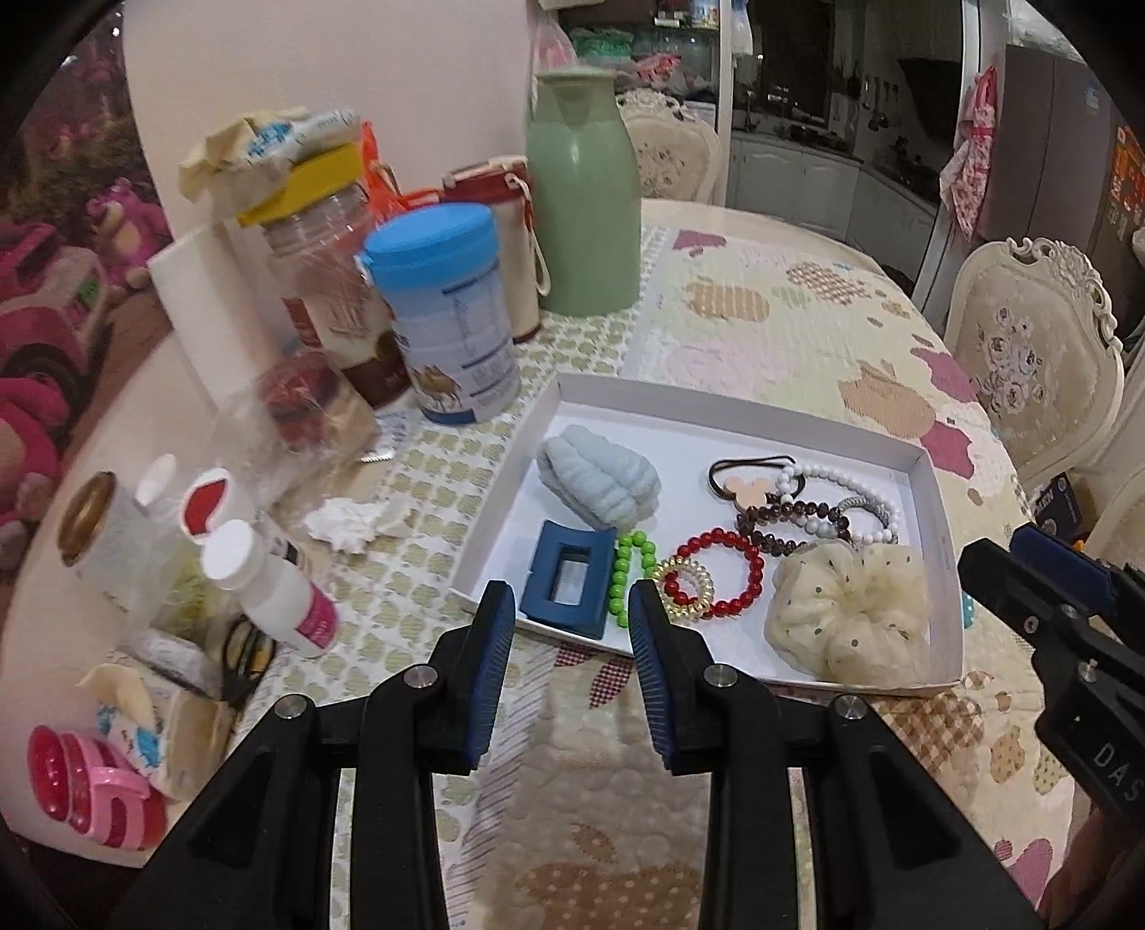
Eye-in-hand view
* **the pale blue fluffy scrunchie vs the green vase farther:** the green vase
* **3D distance between the white tray at column 645, row 418 and the green vase at column 582, row 159:** 0.27 m
* **width of the pale blue fluffy scrunchie in scene:** 0.05 m
* **distant one of the blue-lidded tin, the white tray:** the white tray
* **the pale blue fluffy scrunchie max extent:** 0.09 m
